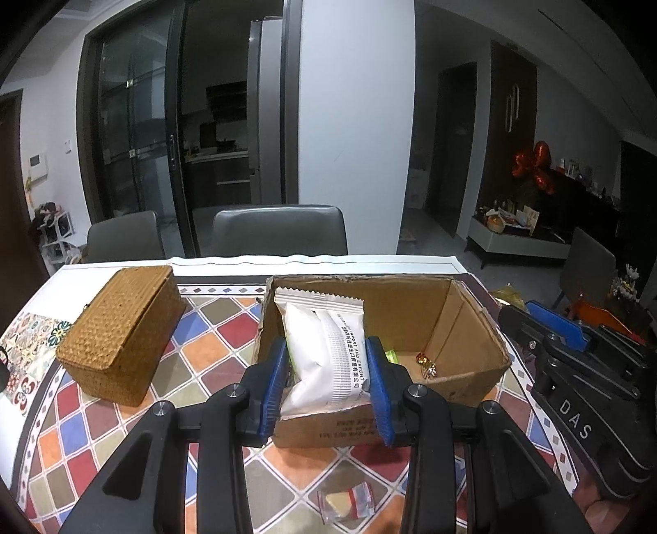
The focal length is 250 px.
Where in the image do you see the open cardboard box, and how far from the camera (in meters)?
[464,324], 0.269 meters

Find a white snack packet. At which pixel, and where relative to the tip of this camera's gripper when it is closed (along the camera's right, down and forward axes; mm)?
(324, 349), offset (0, -6, -30)

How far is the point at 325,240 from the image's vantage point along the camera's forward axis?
2.186ft

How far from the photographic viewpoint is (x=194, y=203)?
307.4 cm

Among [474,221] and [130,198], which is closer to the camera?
[130,198]

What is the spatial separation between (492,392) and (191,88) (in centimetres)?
397.5

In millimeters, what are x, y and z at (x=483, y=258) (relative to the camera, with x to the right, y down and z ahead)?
(1519, -198, 2076)

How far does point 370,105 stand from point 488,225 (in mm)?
1572

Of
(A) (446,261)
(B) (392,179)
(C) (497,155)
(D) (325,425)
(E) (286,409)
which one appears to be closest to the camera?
(E) (286,409)

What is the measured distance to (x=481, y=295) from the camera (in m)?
0.510

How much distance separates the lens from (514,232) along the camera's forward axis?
185.0 centimetres

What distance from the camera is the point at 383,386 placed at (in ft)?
0.263

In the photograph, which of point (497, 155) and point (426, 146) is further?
point (426, 146)

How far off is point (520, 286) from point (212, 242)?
2.434m

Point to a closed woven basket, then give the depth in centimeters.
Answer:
(119,333), 26.3 centimeters

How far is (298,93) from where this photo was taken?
98.8 cm

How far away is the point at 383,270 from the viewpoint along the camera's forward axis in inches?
23.54

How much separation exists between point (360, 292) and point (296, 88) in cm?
117.6

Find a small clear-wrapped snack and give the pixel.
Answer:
(347, 498)

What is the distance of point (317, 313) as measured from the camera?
0.116 meters

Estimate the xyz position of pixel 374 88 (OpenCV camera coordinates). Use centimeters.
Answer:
(24.4, -95.2, 98.2)
